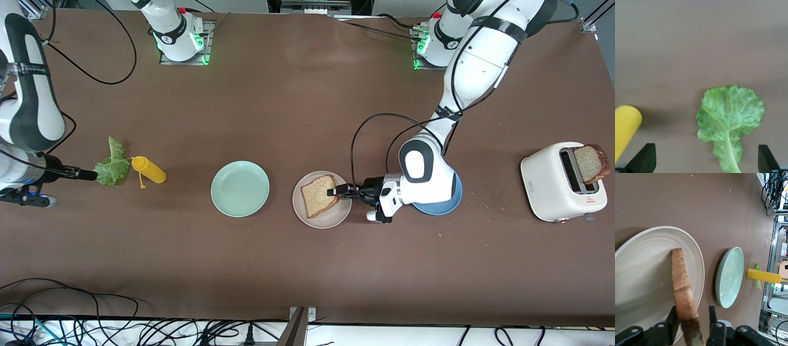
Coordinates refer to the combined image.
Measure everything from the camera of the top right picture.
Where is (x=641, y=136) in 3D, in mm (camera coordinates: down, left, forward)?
(91, 109, 332)

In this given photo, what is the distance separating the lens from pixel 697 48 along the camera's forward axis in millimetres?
268

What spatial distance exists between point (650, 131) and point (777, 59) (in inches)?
9.98

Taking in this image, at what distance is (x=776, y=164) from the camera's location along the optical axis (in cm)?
11.3

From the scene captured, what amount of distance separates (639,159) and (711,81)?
0.180 meters

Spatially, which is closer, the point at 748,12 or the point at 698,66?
the point at 748,12

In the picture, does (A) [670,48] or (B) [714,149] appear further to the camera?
(B) [714,149]

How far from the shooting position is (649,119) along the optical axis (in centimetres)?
31.8

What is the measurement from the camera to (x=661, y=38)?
26.5 centimetres

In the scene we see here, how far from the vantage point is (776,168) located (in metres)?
0.110

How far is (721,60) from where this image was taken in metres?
0.273

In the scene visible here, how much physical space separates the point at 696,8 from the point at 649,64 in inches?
4.38

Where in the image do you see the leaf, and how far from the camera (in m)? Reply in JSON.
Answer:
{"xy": [730, 122], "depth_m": 0.288}

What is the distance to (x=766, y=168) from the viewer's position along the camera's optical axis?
0.387ft

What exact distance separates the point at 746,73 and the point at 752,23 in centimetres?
7.8

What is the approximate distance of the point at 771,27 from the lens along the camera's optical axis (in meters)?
0.250

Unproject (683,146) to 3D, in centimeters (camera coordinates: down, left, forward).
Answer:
(11.4, 3.4, 33.8)

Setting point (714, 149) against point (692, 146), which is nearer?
point (714, 149)
